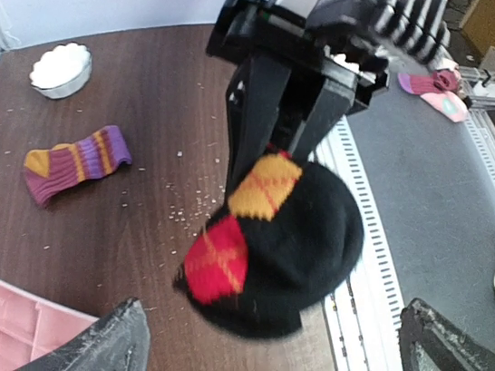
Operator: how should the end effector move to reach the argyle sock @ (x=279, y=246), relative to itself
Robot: 0.2 cm right, 0.9 cm up, 2.9 cm forward.
